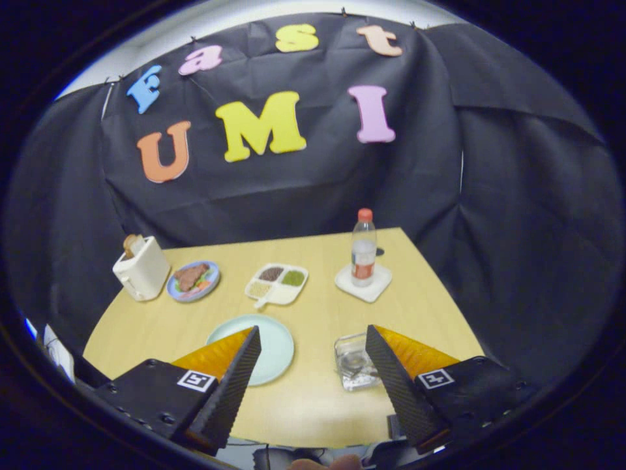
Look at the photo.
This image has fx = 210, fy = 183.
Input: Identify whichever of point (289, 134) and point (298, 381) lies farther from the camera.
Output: point (289, 134)
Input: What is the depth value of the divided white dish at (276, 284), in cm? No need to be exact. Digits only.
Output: 57
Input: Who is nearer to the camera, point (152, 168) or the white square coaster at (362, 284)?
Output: white square coaster at (362, 284)
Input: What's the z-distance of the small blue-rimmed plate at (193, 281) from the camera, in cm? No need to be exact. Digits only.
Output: 58
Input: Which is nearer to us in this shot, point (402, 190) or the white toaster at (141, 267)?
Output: white toaster at (141, 267)
